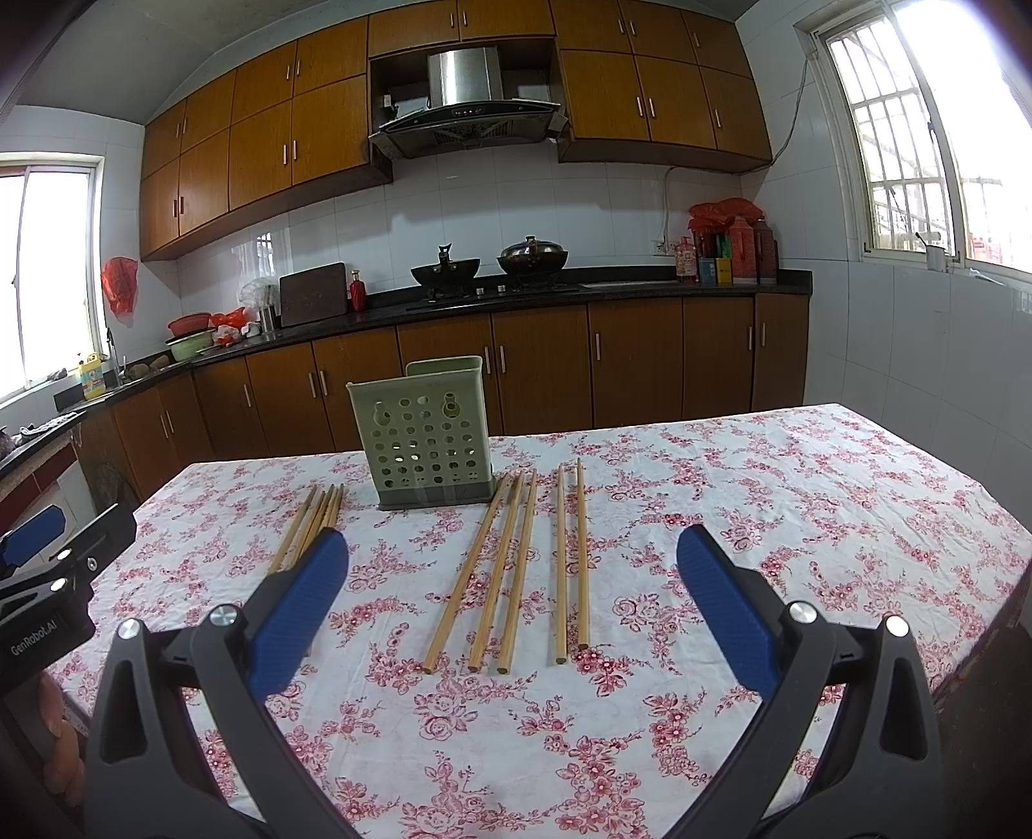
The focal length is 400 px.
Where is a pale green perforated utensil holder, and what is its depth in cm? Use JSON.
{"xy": [424, 421], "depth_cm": 36.1}
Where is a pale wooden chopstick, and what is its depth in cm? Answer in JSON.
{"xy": [446, 625], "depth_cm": 24.4}
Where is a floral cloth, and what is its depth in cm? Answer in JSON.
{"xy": [385, 729], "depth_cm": 16.4}
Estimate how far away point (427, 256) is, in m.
1.84
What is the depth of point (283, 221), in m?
1.72
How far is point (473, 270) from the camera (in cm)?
160.5
